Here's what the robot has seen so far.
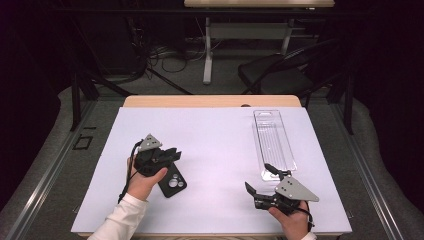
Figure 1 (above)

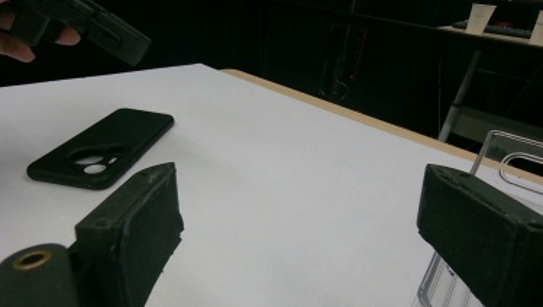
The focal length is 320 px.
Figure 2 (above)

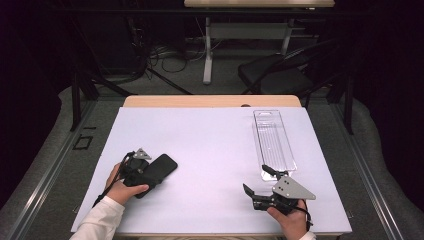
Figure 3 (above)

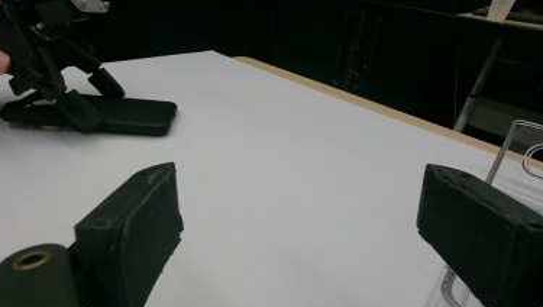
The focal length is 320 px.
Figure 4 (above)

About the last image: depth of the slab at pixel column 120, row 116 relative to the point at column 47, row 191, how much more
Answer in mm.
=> 92 mm
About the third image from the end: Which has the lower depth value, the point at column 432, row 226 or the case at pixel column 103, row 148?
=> The point at column 432, row 226
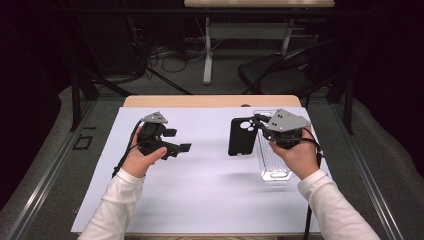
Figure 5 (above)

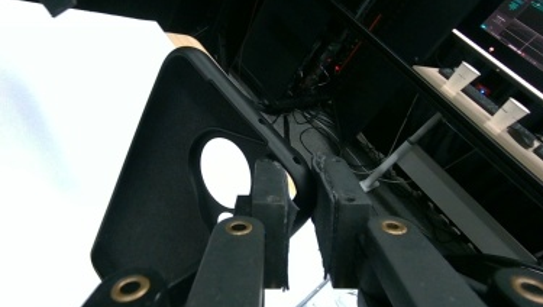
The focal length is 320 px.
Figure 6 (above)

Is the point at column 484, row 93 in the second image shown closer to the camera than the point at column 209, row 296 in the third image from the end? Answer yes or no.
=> No
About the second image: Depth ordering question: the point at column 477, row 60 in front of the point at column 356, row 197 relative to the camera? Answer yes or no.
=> No
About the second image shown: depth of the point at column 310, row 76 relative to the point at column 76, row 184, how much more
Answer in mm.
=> 1457 mm
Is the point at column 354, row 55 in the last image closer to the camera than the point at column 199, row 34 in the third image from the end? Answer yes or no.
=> No
